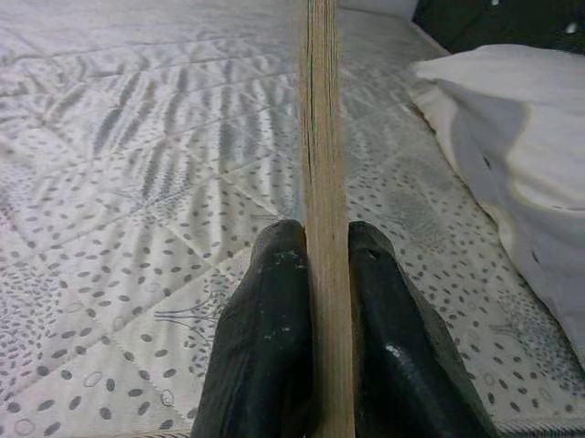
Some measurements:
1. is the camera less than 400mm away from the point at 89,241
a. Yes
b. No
a
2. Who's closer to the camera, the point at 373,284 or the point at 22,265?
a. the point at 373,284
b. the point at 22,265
a
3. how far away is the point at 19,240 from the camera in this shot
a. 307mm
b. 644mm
a
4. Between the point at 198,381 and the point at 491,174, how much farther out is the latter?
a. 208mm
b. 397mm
a
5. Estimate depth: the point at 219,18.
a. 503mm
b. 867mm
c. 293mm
b
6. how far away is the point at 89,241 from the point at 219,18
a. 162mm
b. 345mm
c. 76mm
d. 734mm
d
